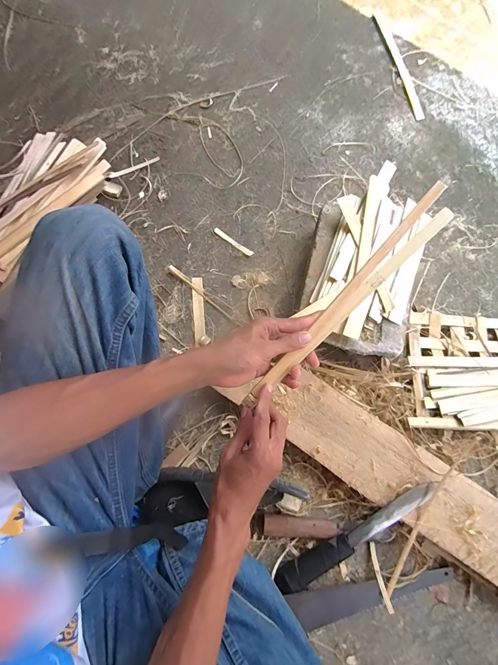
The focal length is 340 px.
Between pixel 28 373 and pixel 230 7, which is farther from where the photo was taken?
pixel 230 7

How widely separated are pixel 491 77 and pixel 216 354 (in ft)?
3.40

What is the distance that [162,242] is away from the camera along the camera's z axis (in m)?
0.75

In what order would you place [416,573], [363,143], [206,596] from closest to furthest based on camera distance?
[206,596], [416,573], [363,143]

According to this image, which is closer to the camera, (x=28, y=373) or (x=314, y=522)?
(x=28, y=373)

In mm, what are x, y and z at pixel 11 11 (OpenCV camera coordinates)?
(-612, -825, 869)

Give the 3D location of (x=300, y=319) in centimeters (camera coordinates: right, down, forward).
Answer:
(6.6, -1.7, 43.7)

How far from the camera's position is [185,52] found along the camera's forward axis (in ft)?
2.83

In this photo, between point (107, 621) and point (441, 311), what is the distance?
2.480 ft

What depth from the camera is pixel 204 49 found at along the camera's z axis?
34.08 inches

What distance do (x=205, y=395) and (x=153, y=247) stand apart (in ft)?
1.15

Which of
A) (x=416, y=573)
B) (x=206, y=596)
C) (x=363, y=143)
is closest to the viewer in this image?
(x=206, y=596)

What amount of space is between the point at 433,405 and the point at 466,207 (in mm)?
472

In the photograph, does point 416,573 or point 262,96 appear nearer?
point 416,573

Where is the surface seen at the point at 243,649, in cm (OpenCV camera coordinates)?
(-0.7, 41.3, 44.0)

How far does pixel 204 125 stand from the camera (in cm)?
82.0

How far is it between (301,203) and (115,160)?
17.70 inches

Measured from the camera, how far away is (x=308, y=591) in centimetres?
59.4

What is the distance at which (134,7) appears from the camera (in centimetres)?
86.9

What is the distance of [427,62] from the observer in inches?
33.75

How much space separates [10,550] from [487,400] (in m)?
0.74

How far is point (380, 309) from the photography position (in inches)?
24.04

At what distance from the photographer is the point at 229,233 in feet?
2.50
